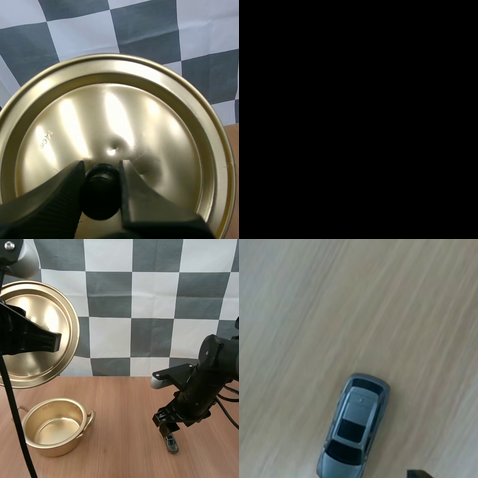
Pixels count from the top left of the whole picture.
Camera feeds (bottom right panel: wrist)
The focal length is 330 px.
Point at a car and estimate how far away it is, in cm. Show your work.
Position in the image: (354, 431)
Edge pixels: (330, 424), (373, 438)
Apparent span = √((373 − 330)² + (438 − 424)²) = 45 px
True span ≈ 2.5 cm
Depth = focal length × true span ÷ apparent span = 330 × 2.5 ÷ 45 = 18.3 cm
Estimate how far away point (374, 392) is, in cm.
18.3
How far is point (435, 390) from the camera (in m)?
0.198
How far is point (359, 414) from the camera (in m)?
0.181
